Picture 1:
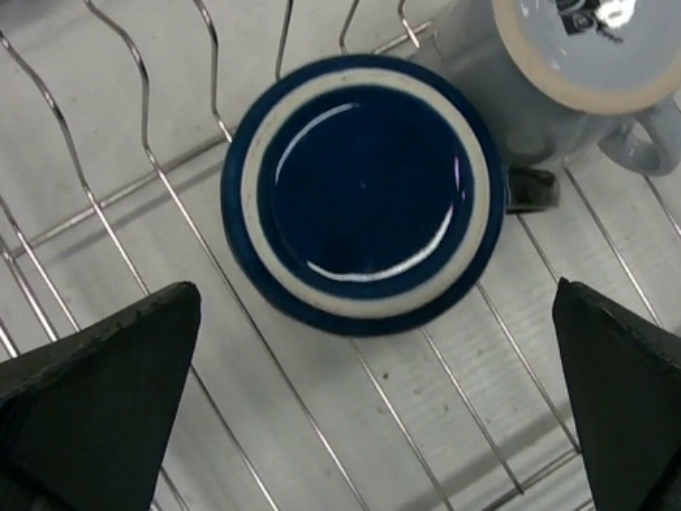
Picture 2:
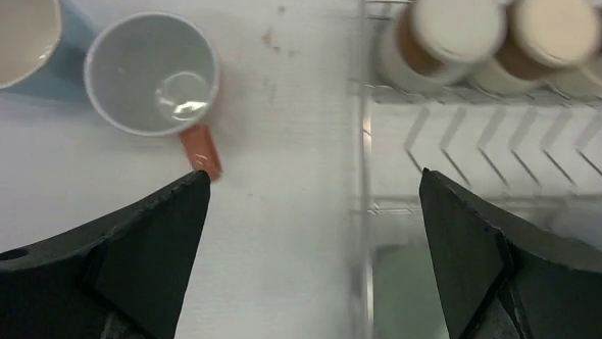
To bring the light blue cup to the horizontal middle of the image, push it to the right.
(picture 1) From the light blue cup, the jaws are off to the left as seen in the photo.
